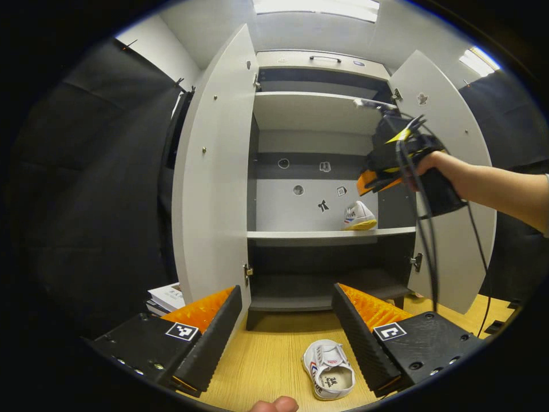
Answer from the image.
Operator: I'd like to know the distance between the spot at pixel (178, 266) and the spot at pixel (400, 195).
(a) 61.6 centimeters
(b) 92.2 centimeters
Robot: (a) 61.6 centimeters
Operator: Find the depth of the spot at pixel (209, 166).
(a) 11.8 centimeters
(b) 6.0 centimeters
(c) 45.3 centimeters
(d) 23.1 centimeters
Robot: (d) 23.1 centimeters
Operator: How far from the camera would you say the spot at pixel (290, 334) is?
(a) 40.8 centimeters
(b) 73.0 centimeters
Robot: (a) 40.8 centimeters
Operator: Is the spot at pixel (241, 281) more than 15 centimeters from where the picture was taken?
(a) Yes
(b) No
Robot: (a) Yes
